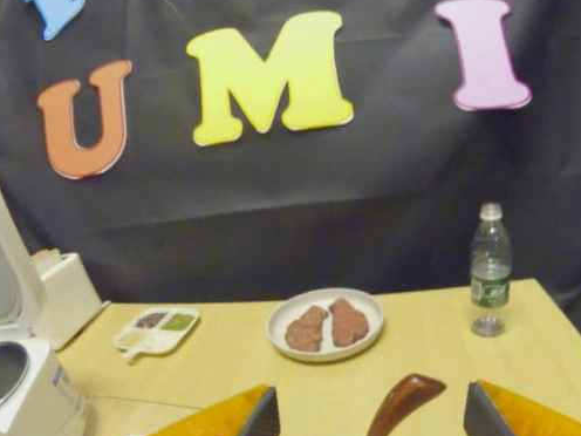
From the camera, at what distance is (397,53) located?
700 mm

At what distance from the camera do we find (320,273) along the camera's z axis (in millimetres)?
821

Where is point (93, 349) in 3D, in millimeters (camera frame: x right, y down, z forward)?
(-415, 283, 646)

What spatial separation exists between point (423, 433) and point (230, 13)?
961 mm

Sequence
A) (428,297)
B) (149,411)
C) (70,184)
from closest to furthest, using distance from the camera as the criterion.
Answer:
(149,411)
(428,297)
(70,184)

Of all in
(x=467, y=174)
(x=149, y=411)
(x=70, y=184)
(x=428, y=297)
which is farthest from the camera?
(x=70, y=184)

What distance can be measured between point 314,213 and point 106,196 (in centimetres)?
52.3

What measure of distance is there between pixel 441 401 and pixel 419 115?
59.9 cm

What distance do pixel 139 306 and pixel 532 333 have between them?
80.4 cm

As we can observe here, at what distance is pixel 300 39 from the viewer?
74.1 centimetres

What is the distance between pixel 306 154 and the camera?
780 millimetres

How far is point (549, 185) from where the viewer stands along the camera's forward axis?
683 millimetres

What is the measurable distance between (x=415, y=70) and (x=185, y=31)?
54.3 centimetres

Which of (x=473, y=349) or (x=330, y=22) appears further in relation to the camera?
(x=330, y=22)

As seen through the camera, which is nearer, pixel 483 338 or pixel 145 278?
pixel 483 338

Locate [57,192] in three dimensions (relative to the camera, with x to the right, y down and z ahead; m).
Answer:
(-0.621, -0.086, 0.855)

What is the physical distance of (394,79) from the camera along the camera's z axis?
0.710 meters

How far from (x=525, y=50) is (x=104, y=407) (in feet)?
3.579

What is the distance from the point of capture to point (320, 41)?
73.4cm

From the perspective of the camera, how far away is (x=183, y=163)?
2.734 ft

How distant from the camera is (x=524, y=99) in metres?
0.647

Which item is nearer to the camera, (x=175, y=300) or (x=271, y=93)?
(x=271, y=93)

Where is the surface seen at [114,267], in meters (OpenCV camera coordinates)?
(-0.464, 0.134, 0.898)
